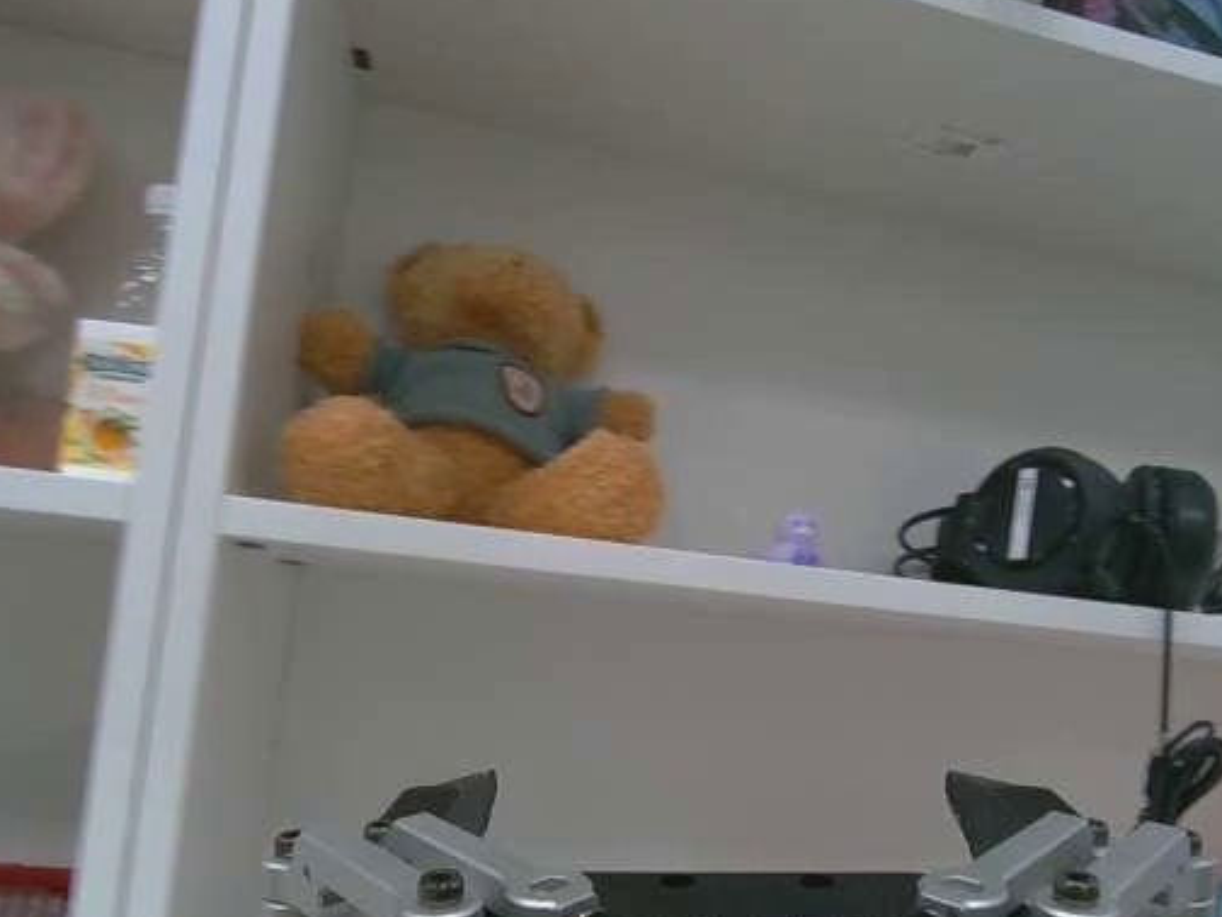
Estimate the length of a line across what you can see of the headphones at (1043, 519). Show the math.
Real size ≈ 16.5 cm
Edges: (940, 507), (1212, 541)
Size in pixels = √((1212 - 940)² + (541 - 507)²) = 274 px
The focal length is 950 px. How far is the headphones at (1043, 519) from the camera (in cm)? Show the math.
Distance = focal length × real size / size in pixels = 950 × 16.5 / 274 = 57.2 cm
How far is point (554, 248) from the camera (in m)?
0.708
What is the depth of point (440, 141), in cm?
69.2
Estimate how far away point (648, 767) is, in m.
0.704
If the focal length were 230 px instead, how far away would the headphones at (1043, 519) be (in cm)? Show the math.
Distance = focal length × real size / size in pixels = 230 × 16.5 / 274 = 13.9 cm
